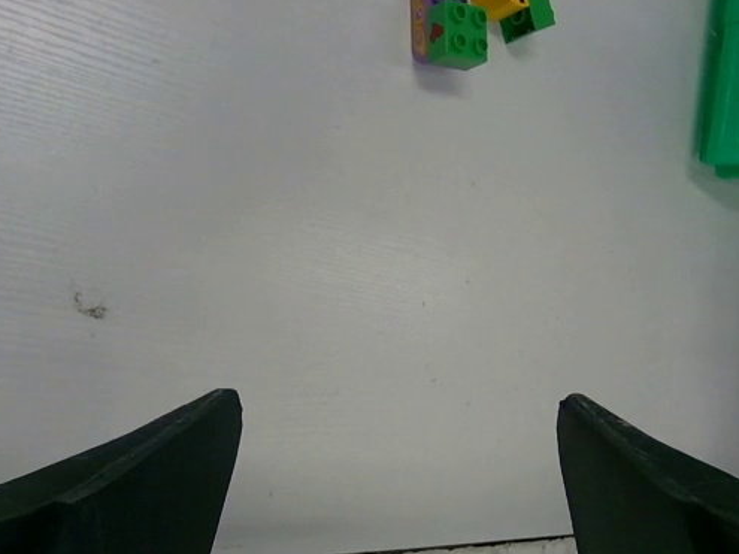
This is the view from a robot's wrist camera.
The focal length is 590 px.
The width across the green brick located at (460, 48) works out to three centimetres.
